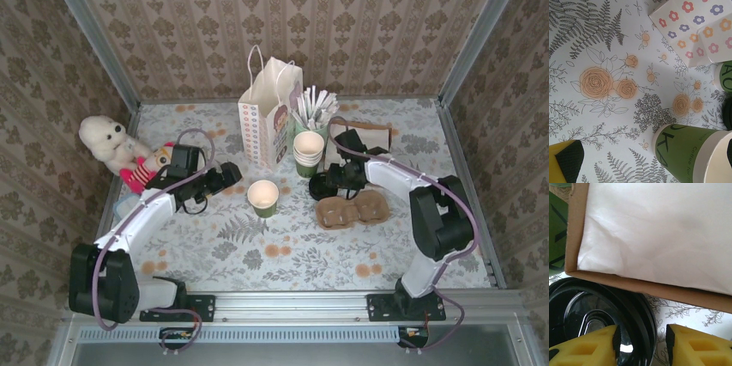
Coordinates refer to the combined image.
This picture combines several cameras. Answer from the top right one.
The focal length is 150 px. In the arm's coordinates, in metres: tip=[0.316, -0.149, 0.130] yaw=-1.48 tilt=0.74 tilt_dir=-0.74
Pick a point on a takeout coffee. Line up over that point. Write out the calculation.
Takeout coffee: at (696, 152)
Where the gripper would land: (604, 120)
Gap right in the picture: about 0.066 m
Gap up in the picture: about -0.026 m
Picture right, in the arm's axes = (cos(yaw), sin(yaw)) = (cos(-1.48), sin(-1.48)) = (0.091, -0.996)
Picture up, in the arm's axes = (-sin(yaw), cos(yaw)) = (0.996, 0.091)
Move = gap right * picture right + gap up * picture up = 0.066 * (0.091, -0.996) + (-0.026) * (0.996, 0.091) = (-0.020, -0.068) m
New position = tip + move = (0.316, -0.149) + (-0.020, -0.068) = (0.296, -0.217) m
Length of the move = sqrt((-0.020)^2 + (-0.068)^2) = 0.071 m
Lined up already (within 0.02 m)? 0.071 >= 0.02, so no
